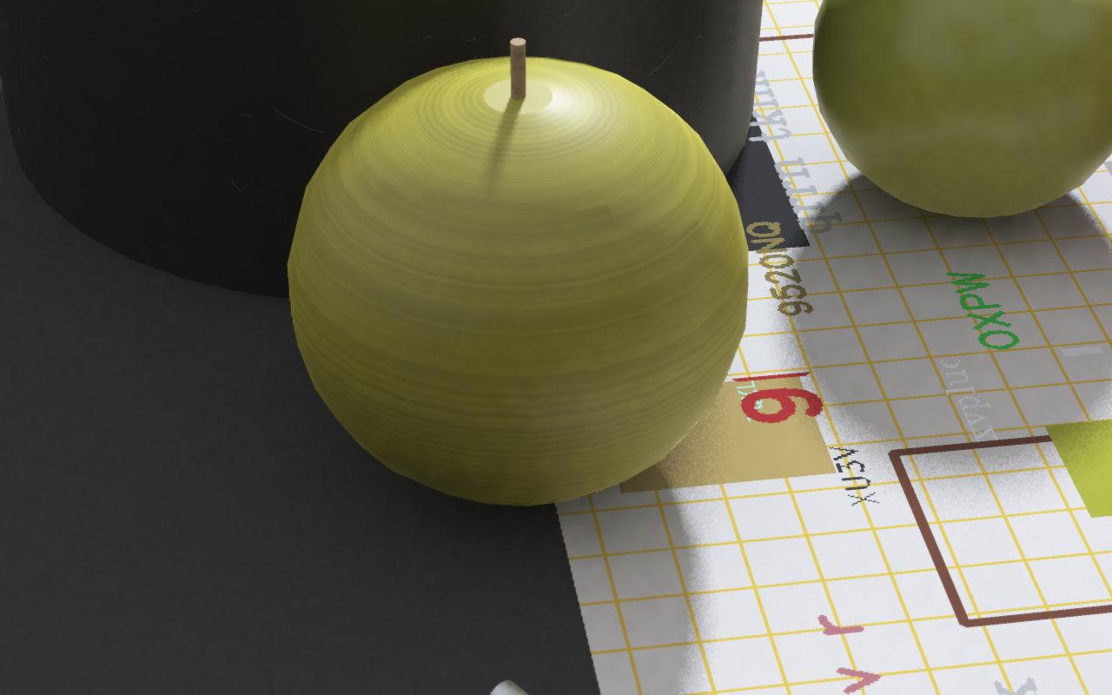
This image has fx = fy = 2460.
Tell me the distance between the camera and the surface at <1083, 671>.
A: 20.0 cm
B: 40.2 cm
B
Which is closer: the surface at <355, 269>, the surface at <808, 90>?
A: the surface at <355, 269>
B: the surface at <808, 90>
A
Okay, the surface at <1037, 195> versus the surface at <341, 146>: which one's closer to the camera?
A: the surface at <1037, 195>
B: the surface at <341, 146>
B
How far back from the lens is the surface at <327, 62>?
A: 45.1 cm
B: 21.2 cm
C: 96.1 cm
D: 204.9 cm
A
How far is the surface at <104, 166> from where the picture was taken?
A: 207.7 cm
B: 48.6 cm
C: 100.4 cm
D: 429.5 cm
B
